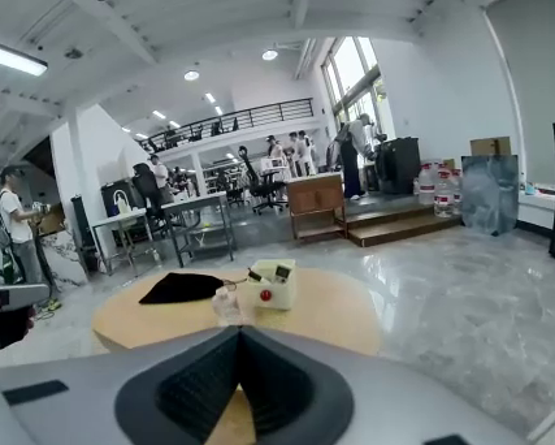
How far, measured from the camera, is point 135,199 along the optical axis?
100.90 inches

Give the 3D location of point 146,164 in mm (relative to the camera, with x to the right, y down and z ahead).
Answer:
(-1872, -870, 2365)

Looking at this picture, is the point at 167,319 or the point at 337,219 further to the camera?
the point at 337,219

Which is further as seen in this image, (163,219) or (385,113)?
(385,113)

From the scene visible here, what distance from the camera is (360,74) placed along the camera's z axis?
14.856ft

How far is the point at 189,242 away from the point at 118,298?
6.255 ft

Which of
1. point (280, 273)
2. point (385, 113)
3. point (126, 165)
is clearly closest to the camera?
point (280, 273)

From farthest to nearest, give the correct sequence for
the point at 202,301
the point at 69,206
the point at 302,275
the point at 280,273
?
the point at 69,206
the point at 302,275
the point at 202,301
the point at 280,273

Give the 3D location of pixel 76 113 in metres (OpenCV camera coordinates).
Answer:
(-3.005, -1.764, 1.804)

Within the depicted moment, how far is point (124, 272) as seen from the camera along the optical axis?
7.272ft

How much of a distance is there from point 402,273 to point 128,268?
3.35 metres

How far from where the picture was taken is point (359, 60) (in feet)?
14.19

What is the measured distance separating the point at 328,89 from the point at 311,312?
23.693ft

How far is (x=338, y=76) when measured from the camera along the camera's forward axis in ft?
17.45

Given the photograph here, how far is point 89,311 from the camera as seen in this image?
4.115 ft

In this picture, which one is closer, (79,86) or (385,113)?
(79,86)

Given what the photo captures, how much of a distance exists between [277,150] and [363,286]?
4.23 meters

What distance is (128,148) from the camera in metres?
3.46

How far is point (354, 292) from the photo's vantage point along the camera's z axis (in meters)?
0.57

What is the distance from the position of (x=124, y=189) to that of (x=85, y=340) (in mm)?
2318

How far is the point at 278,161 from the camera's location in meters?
4.26

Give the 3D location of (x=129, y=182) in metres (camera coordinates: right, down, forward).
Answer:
(-2.286, -0.650, 2.472)

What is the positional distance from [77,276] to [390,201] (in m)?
4.62
